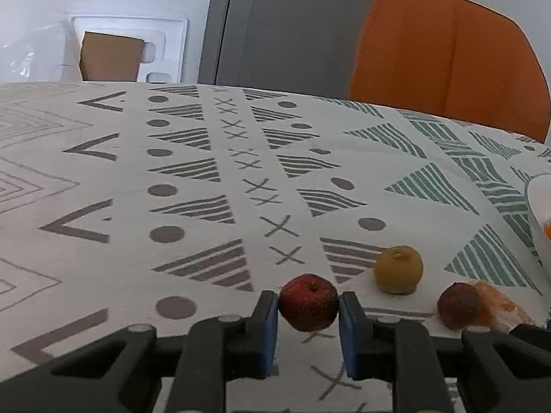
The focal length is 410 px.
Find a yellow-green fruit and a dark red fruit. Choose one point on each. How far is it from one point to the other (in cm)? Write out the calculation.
Yellow-green fruit: pixel (398, 270), depth ≈ 21.2 cm
Dark red fruit: pixel (460, 305), depth ≈ 20.2 cm
Gap in the image plane ≈ 3.7 cm
Depth gap = 21.2 - 20.2 = 1.0 cm
Straight-line distance = sqrt(gap in the image plane^2 + depth gap^2) = sqrt(3.7^2 + 1.0^2) = 3.8 cm
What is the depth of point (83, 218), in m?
0.206
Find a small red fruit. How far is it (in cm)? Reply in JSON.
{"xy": [310, 302], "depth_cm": 13.6}
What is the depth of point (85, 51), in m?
1.290
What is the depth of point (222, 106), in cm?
36.2
